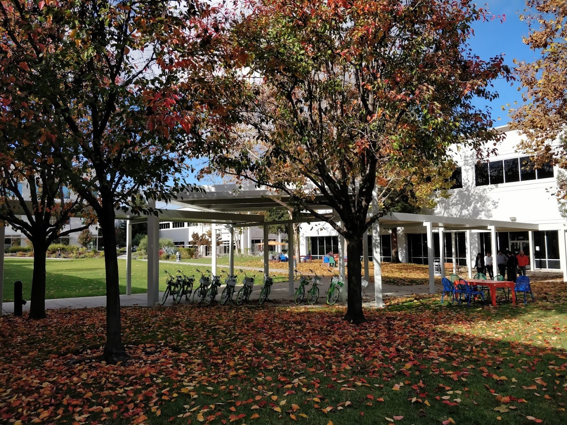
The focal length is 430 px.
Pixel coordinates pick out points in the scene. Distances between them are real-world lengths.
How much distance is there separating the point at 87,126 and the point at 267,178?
195 inches

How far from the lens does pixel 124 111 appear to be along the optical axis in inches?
223

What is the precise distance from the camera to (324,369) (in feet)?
20.4

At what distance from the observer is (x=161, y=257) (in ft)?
154

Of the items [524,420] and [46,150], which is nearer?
[524,420]

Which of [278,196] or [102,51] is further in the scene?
[278,196]

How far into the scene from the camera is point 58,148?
5.80 meters

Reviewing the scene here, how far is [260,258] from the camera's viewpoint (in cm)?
4297

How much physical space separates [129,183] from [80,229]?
11.5 feet

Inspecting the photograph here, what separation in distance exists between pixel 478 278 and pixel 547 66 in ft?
24.3

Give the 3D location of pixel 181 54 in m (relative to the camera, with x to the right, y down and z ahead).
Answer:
(-1.68, -2.60, 7.02)

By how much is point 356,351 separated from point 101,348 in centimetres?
452

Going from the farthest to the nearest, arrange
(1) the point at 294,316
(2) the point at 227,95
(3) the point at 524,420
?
(1) the point at 294,316, (2) the point at 227,95, (3) the point at 524,420

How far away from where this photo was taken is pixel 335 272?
1094 inches

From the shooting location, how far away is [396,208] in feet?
99.3

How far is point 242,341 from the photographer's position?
26.3 ft

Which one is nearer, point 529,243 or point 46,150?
point 46,150

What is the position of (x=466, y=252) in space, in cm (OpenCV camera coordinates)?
(1314, 289, 3069)

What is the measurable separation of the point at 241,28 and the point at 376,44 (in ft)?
8.78

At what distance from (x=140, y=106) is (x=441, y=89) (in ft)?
19.0

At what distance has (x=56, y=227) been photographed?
10.7 meters

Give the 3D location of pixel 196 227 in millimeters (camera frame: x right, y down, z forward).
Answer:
(-13540, 2316, 66812)

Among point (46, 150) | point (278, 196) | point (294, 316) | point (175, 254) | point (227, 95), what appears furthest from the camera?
point (175, 254)
